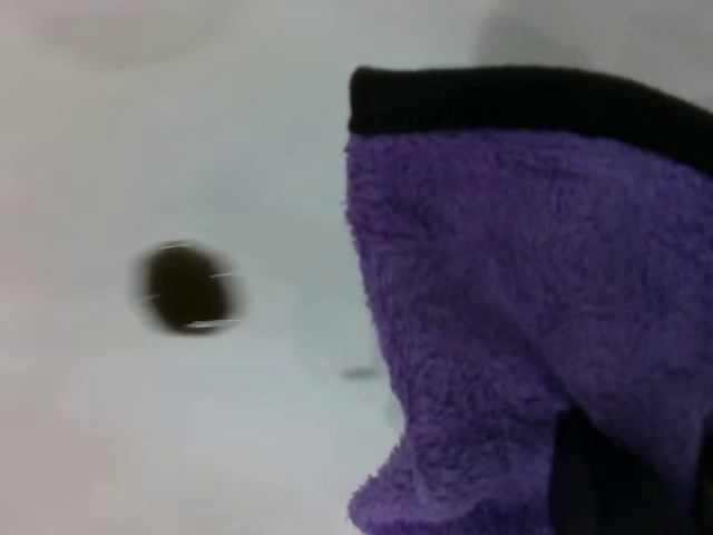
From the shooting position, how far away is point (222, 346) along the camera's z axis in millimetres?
210

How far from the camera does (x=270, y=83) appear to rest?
188mm

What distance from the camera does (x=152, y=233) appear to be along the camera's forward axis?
0.206 m

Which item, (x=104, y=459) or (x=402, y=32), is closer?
(x=402, y=32)

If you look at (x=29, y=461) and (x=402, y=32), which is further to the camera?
(x=29, y=461)

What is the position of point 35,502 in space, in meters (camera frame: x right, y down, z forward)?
(-0.110, 0.080, 0.238)

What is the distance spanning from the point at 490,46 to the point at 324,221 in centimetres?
6.4

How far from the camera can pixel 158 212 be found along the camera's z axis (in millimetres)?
204

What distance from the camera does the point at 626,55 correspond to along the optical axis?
0.557ft

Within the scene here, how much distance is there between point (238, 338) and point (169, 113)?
70mm

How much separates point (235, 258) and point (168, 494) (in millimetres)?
85

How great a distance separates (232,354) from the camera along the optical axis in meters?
0.210

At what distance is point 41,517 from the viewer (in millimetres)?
238

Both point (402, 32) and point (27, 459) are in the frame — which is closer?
point (402, 32)

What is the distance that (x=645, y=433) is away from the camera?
113mm

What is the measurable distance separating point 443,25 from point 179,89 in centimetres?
7.6

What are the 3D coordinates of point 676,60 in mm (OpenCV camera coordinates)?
(80, -52, 168)
